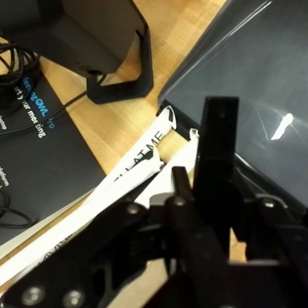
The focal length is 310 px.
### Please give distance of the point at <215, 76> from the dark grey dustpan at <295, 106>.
0.067 meters

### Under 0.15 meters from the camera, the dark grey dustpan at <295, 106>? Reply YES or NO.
NO

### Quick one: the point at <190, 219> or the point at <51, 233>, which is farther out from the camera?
The point at <51, 233>

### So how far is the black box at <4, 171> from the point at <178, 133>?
0.160 meters

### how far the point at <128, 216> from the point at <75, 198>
0.171 meters

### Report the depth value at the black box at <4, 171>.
0.283 meters

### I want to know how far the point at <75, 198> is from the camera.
0.273 meters

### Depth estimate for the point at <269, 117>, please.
0.245 meters

